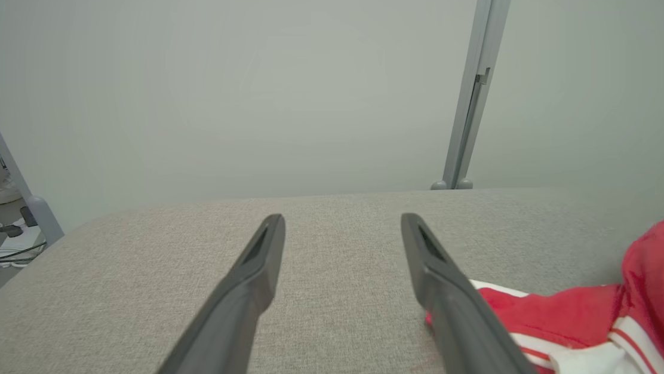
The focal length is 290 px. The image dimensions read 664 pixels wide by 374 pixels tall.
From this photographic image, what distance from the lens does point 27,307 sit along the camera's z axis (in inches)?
9.72

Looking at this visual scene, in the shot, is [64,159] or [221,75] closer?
[221,75]

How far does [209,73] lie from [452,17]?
1.588 ft

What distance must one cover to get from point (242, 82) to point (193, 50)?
102 millimetres

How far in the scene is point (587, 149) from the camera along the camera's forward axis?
706mm

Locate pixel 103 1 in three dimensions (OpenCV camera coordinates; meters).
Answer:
(-0.400, -0.325, 0.527)

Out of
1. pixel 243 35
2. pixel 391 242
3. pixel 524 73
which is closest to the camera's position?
pixel 391 242

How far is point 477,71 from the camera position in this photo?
0.621m

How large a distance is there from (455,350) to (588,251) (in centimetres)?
31.8

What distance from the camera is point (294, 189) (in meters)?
0.717

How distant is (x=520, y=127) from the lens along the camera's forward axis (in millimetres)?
679

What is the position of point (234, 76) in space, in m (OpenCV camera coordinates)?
(-0.192, -0.218, 0.598)

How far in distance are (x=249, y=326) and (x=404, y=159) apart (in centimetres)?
66.5

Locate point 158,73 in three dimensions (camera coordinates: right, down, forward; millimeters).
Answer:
(-335, -219, 588)

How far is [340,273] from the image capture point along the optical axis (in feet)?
0.849

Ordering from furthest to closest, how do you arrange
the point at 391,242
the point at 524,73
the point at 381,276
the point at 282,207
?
1. the point at 524,73
2. the point at 282,207
3. the point at 391,242
4. the point at 381,276

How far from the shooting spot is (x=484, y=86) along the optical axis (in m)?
0.634

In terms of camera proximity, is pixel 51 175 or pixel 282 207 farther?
pixel 51 175

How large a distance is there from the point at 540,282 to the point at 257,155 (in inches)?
22.82

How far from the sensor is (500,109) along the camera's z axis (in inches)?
25.95

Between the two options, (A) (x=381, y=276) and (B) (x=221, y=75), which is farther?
(B) (x=221, y=75)

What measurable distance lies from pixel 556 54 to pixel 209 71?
28.46 inches

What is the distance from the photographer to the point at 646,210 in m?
0.353
